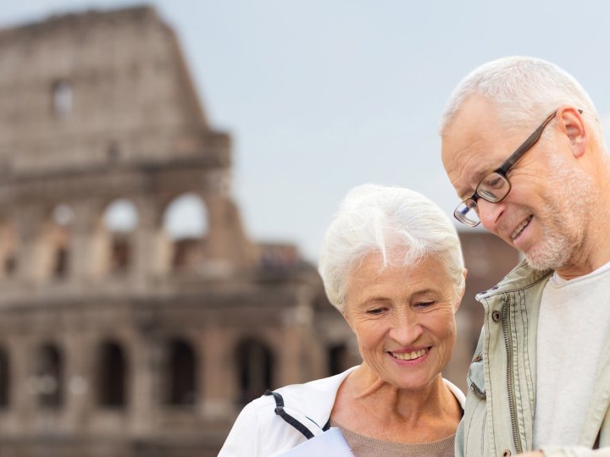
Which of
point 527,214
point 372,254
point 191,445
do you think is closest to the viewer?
point 527,214

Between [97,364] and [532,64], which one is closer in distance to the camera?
[532,64]

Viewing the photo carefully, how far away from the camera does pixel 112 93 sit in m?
25.6

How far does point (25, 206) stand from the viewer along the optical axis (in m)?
26.1

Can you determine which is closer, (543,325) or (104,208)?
(543,325)

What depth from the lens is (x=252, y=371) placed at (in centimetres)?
2453

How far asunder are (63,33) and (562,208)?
84.6 ft

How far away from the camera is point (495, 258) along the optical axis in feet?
101

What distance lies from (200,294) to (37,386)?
4.99 metres

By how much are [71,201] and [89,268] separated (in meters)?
1.69

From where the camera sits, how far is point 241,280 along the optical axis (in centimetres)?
2343

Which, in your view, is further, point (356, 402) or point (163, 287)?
point (163, 287)

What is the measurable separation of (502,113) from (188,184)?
875 inches

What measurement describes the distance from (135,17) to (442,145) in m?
24.3

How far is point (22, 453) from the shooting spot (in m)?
24.3

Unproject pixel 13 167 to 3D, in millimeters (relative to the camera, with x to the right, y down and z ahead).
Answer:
(-7294, -1539, 26698)

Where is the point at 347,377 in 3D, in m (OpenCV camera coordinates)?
(0.12, 0.43, 3.00)

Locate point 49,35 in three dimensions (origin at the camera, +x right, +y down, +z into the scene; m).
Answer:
(-6.45, -4.88, 26.88)

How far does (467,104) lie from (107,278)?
914 inches

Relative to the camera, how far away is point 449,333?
2.67 metres

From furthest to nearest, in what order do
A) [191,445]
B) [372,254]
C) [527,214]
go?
1. [191,445]
2. [372,254]
3. [527,214]

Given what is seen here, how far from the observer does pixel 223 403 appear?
22.9 m

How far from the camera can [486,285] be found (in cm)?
2946
